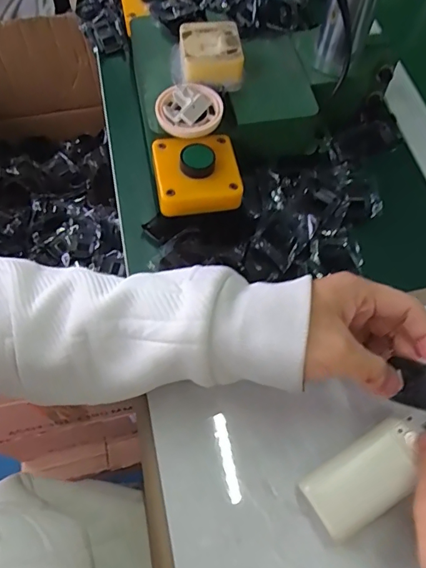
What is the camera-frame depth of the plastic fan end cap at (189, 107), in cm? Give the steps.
Edges: (154, 110), (223, 110)
Physical size across the line of sight: about 5.9 cm
Size in pixels = 223 - 154 = 69 px
Focal length: about 450 px
Depth = focal length * physical size / size in pixels = 450 * 5.9 / 69 = 38.5 cm
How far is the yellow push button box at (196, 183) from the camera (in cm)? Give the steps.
Edges: (154, 178), (241, 178)
Physical size across the line of sight: about 7.4 cm
Size in pixels = 241 - 154 = 87 px
Depth = focal length * physical size / size in pixels = 450 * 7.4 / 87 = 38.3 cm
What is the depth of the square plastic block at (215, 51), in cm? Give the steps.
Edges: (225, 20), (225, 90)
Physical size across the line of sight: about 6.3 cm
Size in pixels = 90 - 20 = 70 px
Depth = focal length * physical size / size in pixels = 450 * 6.3 / 70 = 40.5 cm
